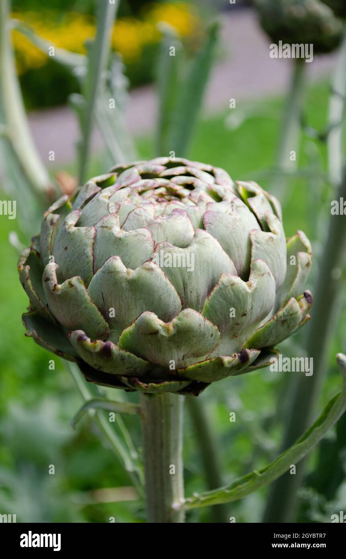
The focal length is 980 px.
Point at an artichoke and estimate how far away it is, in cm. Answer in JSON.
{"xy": [166, 278], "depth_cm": 34.6}
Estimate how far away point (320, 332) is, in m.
0.480
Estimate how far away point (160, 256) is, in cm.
34.9
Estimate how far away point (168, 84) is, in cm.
50.9
